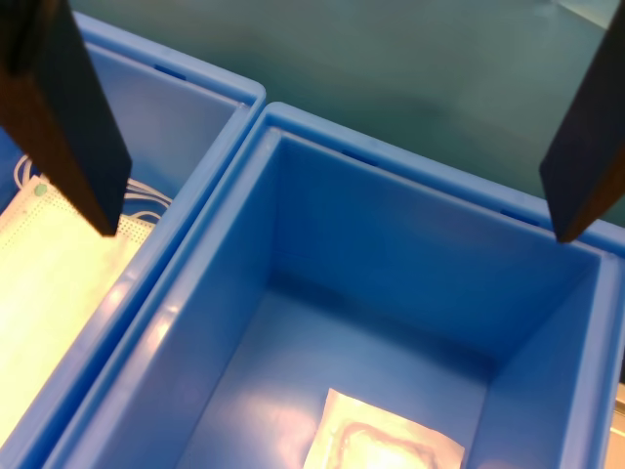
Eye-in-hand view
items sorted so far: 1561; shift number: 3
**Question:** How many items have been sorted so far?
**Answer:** So far, 1561 items have been sorted.

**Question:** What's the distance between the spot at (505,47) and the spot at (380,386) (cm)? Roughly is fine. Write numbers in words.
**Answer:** Twenty-two centimetres

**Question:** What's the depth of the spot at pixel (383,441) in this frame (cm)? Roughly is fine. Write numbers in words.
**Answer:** Twenty-seven centimetres

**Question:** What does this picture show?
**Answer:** It shows a gripper's open fingers above two adjoining blue bins, one with pale face masks in it and the other nearly empty apart from a flat whitish item.

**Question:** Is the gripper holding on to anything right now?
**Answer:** No, its two fingers are apart with nothing between them.

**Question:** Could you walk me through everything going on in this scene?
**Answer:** Two blue plastic bins sit side by side, seen from above between two dark gripper fingers. The left one holds pale face masks with white ear loops, while the other has a single whitish, flat item near the bottom of the view. Behind them is a plain grey-green surface.

